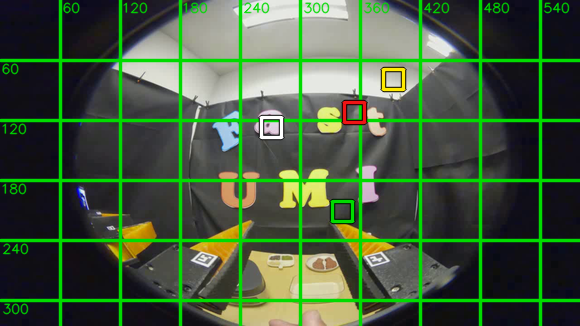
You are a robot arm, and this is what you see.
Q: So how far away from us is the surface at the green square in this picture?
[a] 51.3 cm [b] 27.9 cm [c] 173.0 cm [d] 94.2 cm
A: d
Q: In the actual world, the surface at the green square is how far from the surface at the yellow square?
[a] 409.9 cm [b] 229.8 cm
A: b
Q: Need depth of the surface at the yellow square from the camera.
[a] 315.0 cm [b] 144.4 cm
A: b
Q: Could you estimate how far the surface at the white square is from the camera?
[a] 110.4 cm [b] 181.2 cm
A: a
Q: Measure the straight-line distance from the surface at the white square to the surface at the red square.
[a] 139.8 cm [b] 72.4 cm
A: b
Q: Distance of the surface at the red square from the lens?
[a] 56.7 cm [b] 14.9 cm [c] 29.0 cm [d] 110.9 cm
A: d
